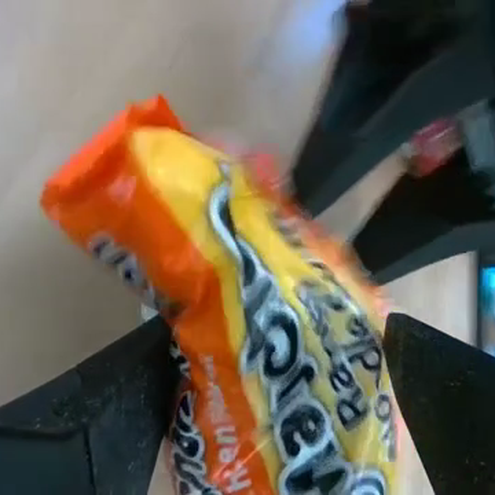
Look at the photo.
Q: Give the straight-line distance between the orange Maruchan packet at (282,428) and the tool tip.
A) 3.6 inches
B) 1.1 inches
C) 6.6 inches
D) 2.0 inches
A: B)
